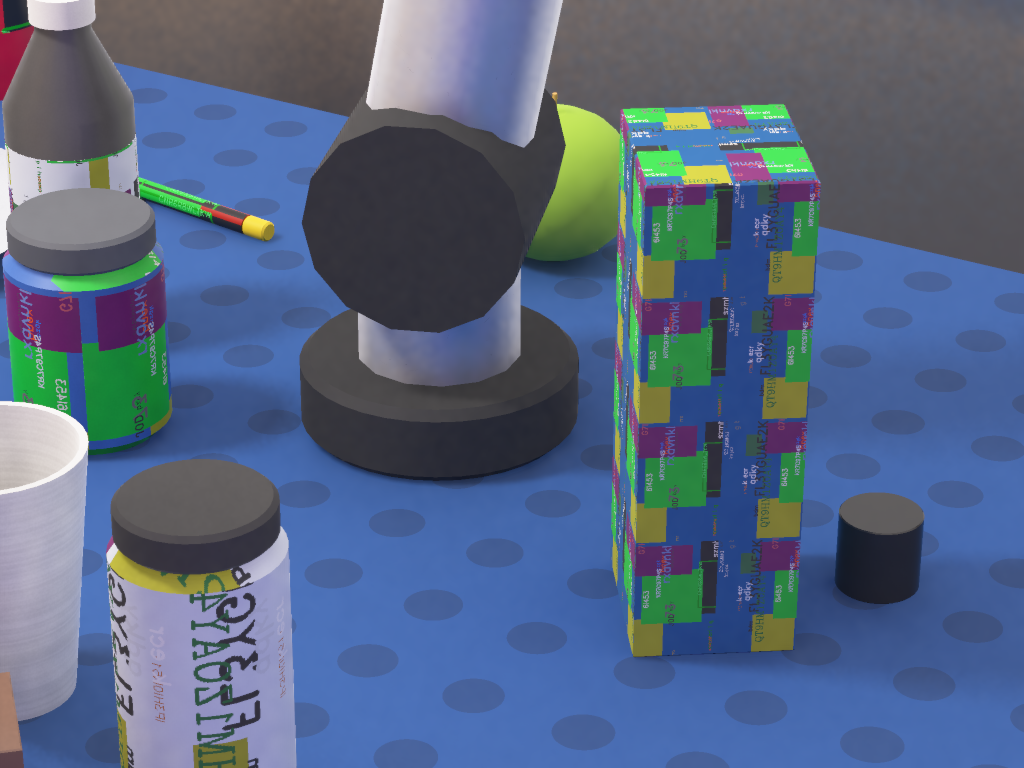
Estimate the distance between the camera and the box located at (711, 376). Use cm.
109.5 centimetres

Tell me the distance from the viewpoint to the jar located at (89, 313). Use cm.
125.8 centimetres

For this image, determine the depth of the cylinder located at (879, 548). Use cm.
117.4 centimetres

